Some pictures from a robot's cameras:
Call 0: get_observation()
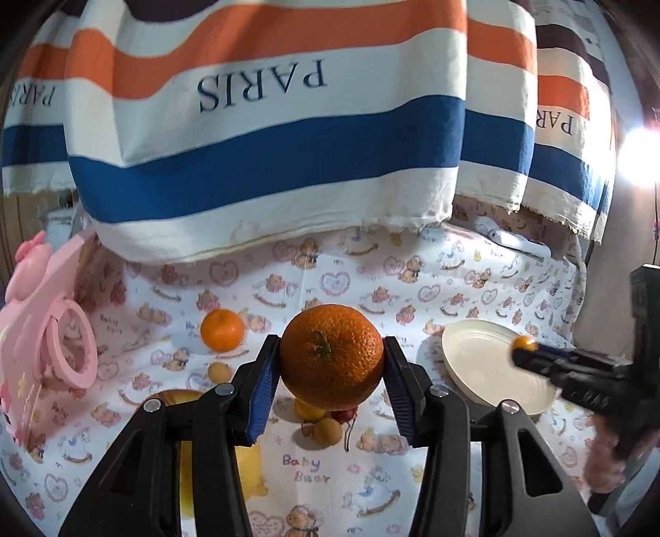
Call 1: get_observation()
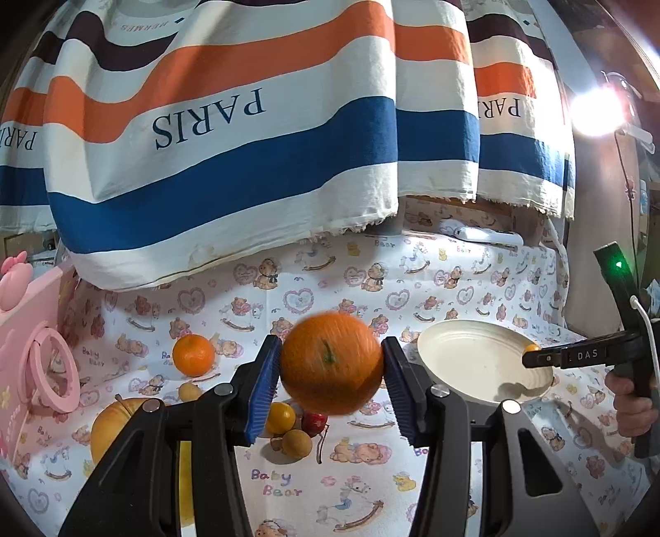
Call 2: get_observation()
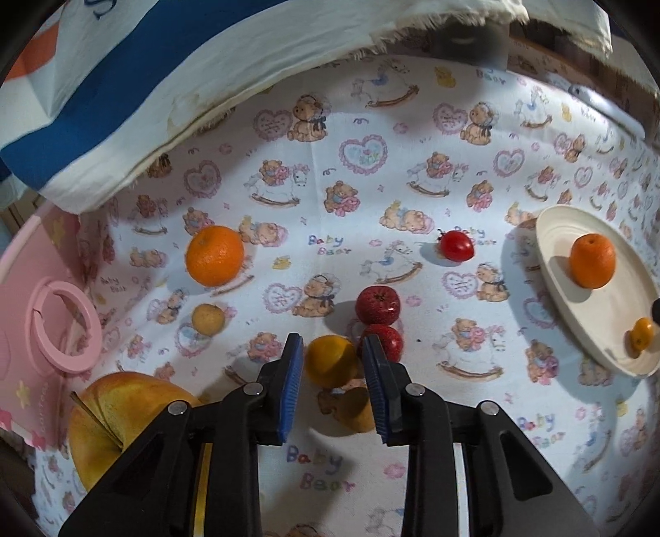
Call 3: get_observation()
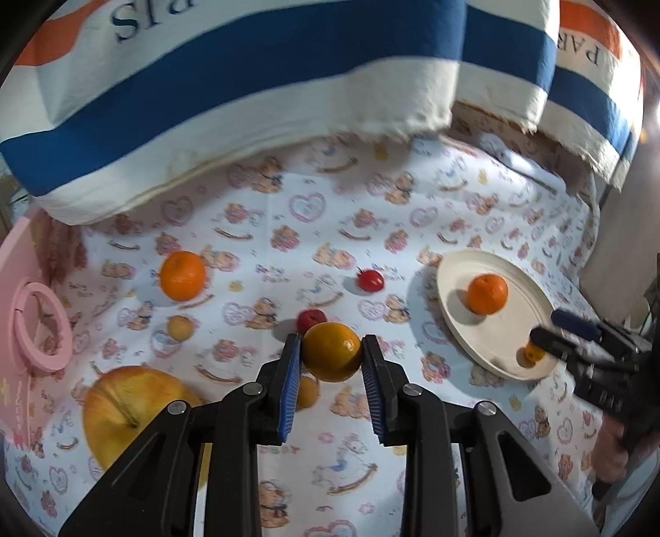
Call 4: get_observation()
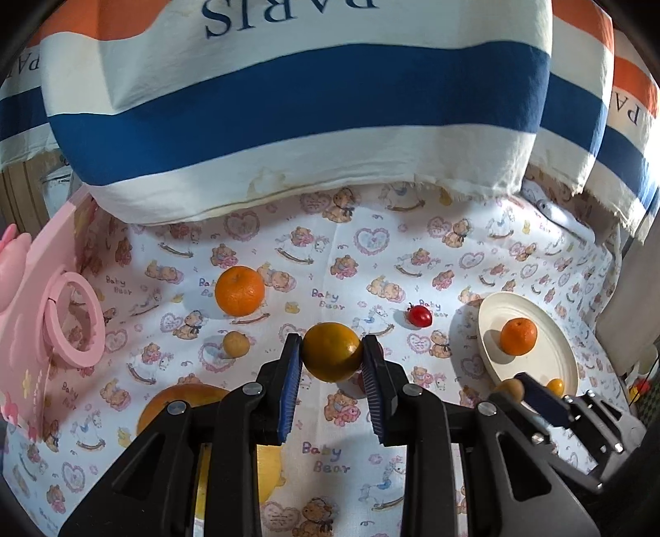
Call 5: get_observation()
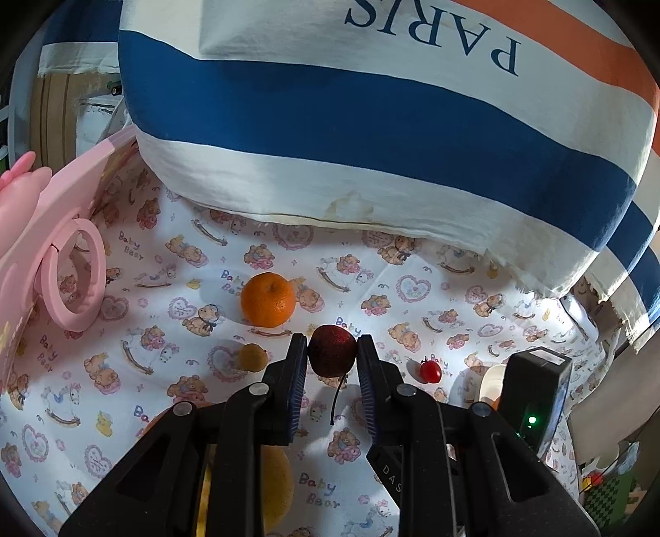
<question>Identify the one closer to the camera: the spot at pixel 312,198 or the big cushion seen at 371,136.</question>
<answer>the big cushion seen at 371,136</answer>
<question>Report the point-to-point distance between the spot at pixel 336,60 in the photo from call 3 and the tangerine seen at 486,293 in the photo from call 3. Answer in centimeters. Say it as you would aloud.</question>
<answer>twenty-five centimetres</answer>
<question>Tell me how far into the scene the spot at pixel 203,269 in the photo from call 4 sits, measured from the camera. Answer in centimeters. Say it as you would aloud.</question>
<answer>twenty-six centimetres</answer>
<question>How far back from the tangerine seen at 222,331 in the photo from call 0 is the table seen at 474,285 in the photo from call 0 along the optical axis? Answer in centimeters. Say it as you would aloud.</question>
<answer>nine centimetres</answer>
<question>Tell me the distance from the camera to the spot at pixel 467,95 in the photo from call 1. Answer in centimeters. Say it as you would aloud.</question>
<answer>twenty-two centimetres</answer>
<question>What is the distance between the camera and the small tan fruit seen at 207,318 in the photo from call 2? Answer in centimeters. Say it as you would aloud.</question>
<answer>sixteen centimetres</answer>
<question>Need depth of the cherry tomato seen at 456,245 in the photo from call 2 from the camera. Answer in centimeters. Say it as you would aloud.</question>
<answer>seventeen centimetres</answer>
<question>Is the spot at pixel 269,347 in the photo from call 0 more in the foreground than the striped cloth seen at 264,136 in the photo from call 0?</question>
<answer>yes</answer>
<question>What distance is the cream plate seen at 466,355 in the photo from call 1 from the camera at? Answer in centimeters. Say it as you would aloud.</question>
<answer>twenty-nine centimetres</answer>
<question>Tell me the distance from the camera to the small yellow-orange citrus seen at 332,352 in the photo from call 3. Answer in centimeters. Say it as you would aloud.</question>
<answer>ten centimetres</answer>
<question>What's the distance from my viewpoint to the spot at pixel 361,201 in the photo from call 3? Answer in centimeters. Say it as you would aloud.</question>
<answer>twenty-five centimetres</answer>
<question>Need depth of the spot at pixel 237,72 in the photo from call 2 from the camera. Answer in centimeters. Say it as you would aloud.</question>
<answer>nine centimetres</answer>
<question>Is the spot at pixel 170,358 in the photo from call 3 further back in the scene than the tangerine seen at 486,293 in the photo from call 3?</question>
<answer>no</answer>
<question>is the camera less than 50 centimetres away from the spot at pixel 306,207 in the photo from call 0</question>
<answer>yes</answer>
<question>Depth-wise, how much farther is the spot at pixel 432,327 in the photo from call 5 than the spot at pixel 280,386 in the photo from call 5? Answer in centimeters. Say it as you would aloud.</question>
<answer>twenty centimetres</answer>
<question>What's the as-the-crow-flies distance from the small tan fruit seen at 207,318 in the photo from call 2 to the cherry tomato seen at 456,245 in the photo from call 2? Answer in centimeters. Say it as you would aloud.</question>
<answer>nineteen centimetres</answer>
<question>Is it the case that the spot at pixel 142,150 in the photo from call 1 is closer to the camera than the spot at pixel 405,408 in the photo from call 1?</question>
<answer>no</answer>
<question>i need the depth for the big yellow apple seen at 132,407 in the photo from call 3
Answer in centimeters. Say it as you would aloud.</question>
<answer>nine centimetres</answer>
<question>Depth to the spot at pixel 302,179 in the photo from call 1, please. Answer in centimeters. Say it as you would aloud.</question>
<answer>twenty-three centimetres</answer>
